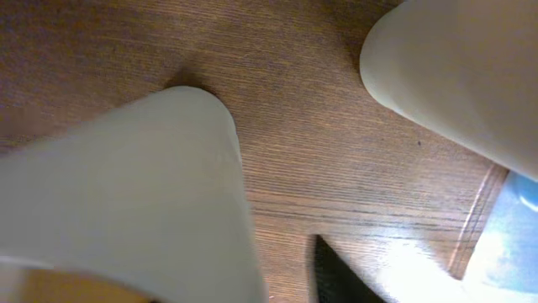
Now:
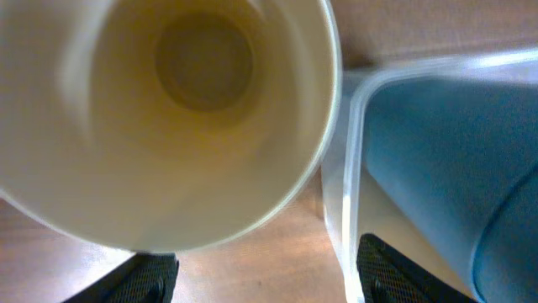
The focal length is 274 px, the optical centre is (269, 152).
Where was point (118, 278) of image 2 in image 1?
on the gripper
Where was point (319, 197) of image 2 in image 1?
[461, 256]
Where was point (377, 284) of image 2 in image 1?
on the gripper
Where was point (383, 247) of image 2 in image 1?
on the gripper
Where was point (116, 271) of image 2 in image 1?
on the gripper
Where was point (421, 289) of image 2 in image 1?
on the gripper
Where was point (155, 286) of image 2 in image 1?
on the gripper
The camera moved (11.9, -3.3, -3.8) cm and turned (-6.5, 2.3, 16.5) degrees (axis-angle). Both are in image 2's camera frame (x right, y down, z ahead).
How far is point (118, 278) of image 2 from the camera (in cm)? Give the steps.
Same point in image 1: it moves with the camera, so can't triangulate
Depth ≈ 6.4 cm
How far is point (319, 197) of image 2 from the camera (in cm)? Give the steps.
Same point in image 1: (461, 256)
Lens distortion: small
Corrected for the turn = (461, 256) rotated by (6.5, -2.3, -16.5) degrees = (457, 166)
Disparity in x = 457 - 319 = 138 px
Pixels from centre = 457 - 269 = 188 px
Depth = (focal length * move right - pixels from centre * move ahead) / disparity = (274 * 11.9 - 188 * (-3.8)) / 138 = (3260.6 - (-714.4)) / 138 = 3975 / 138 = 28.8 cm
